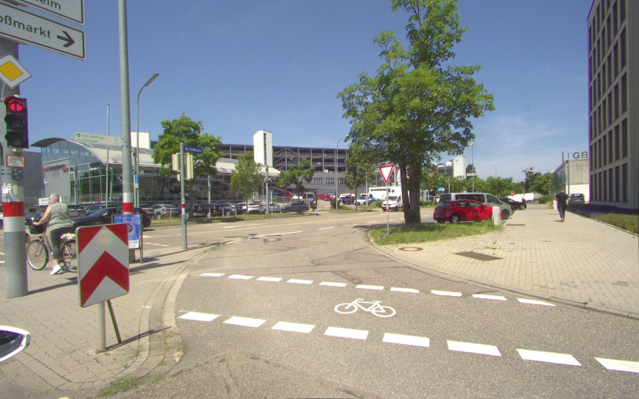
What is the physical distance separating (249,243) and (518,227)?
13.2 metres

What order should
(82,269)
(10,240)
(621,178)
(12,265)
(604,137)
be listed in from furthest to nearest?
(604,137), (621,178), (10,240), (12,265), (82,269)

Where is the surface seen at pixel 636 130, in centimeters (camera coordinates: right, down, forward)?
(2409, -554, 2490)

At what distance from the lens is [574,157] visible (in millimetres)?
57221

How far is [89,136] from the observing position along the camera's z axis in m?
8.02

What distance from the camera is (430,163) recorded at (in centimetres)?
1437

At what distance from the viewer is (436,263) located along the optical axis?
8.42 m

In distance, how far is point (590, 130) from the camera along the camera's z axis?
1619 inches

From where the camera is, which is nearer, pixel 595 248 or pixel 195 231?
pixel 595 248

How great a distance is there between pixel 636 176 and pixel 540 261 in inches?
1002

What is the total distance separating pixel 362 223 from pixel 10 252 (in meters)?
18.0

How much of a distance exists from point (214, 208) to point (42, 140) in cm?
3666

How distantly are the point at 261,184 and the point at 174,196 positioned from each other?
1881cm

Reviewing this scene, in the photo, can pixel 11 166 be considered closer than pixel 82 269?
No

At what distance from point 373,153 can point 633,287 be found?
1010cm

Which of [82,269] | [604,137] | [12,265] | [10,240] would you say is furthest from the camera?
[604,137]

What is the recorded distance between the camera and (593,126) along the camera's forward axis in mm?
38784

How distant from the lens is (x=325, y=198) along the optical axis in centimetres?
7699

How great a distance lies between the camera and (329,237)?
48.1ft

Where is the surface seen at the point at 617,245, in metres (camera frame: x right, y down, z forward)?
(8.84, 1.15, 9.70)

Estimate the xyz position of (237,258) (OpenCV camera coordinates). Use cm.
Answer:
(-231, 144, 916)

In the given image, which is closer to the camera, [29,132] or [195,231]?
[29,132]

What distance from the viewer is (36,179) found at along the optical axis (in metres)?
60.4
